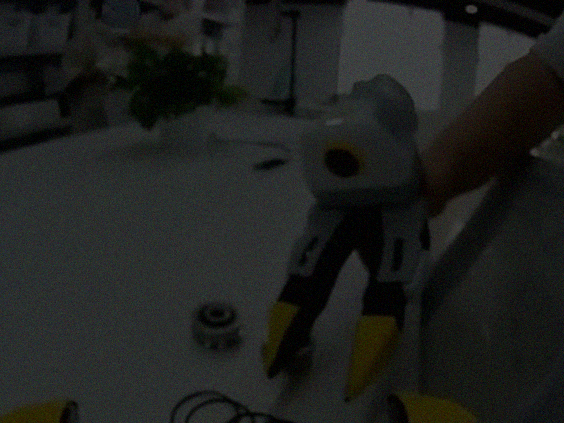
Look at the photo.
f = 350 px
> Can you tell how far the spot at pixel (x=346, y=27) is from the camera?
455.3 cm.
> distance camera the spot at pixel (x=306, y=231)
26.1 cm.
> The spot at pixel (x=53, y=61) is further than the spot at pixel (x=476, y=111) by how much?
193.2 cm.
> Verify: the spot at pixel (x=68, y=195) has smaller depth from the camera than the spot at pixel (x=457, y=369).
No.
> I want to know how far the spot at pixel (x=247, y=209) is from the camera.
53.9 cm.
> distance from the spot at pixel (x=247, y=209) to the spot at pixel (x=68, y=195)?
33.1 cm.
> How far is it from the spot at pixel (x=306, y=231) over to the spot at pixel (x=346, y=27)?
516.2 cm.
